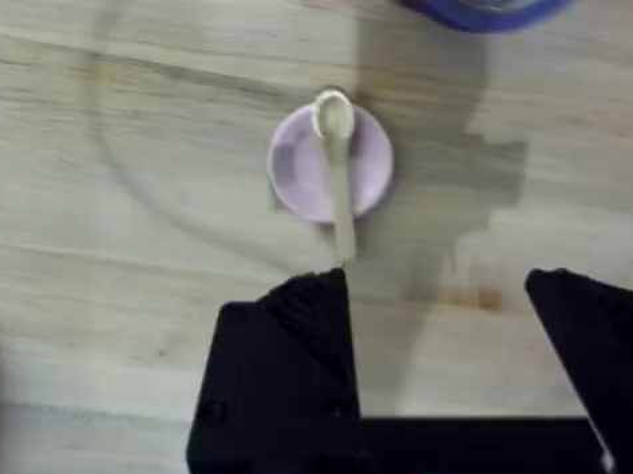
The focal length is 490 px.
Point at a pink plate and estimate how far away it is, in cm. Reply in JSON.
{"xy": [301, 169], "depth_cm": 31.5}
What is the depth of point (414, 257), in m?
0.350
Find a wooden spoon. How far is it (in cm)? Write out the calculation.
Pixel: (336, 160)
Opposite edges: (329, 89), (351, 259)
Span in pixels = √((351 - 329)² + (259 - 89)²) = 171 px
Physical span ≈ 10.9 cm
Depth = focal length · physical span / span in pixels = 490 · 10.9 / 171 = 31.2 cm
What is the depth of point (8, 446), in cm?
40.7
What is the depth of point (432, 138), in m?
0.316
